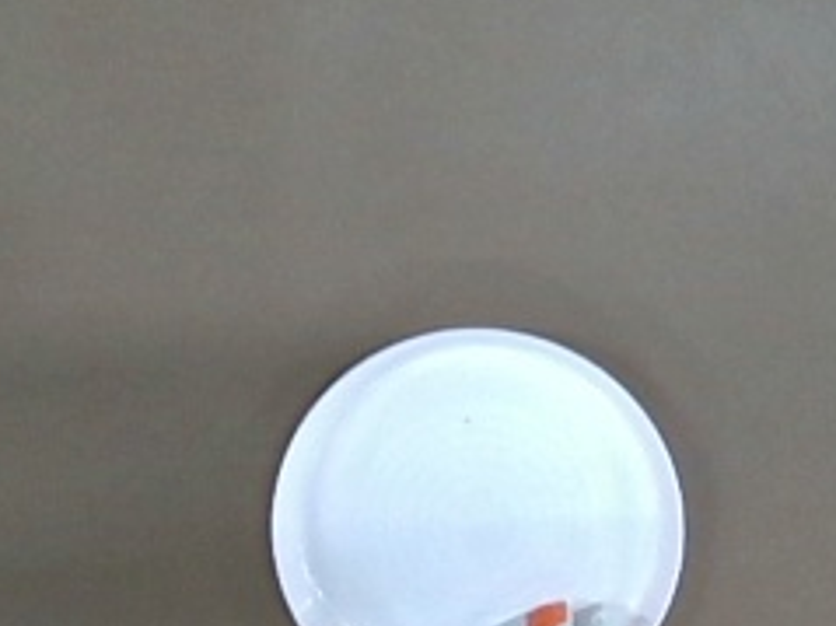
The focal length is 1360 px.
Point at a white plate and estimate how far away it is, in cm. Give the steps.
Position in the image: (473, 477)
Endpoints: (274, 529), (683, 529)
Size in the image = 683 - 274 = 409 px
Real size ~ 18.4 cm
Distance from the camera = focal length * real size / size in the image = 1360 * 18.4 / 409 = 61.2 cm
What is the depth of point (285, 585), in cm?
60.9
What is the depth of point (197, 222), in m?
0.60
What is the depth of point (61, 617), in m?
0.63
